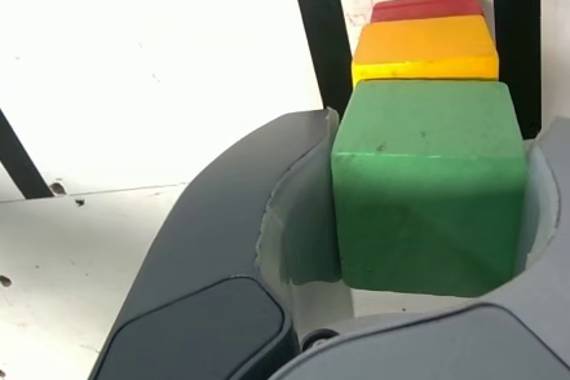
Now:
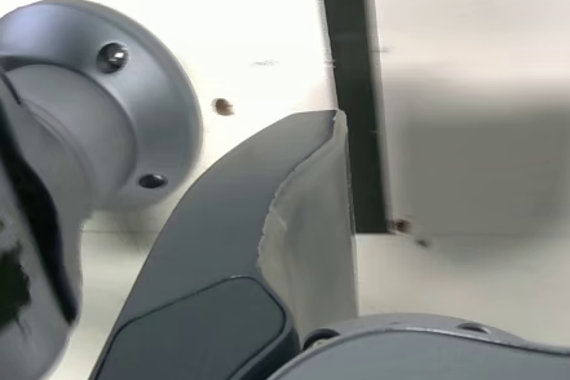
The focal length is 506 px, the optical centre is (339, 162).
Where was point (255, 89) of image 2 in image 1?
out of view
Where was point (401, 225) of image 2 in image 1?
[56, 187]
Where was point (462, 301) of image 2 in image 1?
[139, 251]
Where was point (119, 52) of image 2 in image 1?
out of view
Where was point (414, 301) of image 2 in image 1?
[103, 255]
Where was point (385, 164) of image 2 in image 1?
[17, 135]
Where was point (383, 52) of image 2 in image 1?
out of view
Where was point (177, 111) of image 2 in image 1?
out of view
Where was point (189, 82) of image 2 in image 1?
out of view
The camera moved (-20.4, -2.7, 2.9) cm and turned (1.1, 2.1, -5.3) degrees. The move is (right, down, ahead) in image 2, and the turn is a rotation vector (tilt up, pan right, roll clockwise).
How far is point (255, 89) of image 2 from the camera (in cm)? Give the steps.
In image 1: out of view, so can't triangulate
Depth ~ 22.5 cm
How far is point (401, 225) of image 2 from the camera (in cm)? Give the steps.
In image 1: (56, 187)
Lens distortion: small
With the camera's turn undone = (56, 187) rotated by (-1.1, -2.1, 5.3) degrees = (29, 170)
Shift in x = 29 - 401 = -372 px
Pixels from centre = 29 - 339 = -310 px
Depth = (focal length * move right - pixels from centre * move ahead) / shift = (506 * (-20.4) - (-310) * 2.9) / (-372) = (-10322.4 - (-899)) / (-372) = -9423.4 / (-372) = 25.3 cm
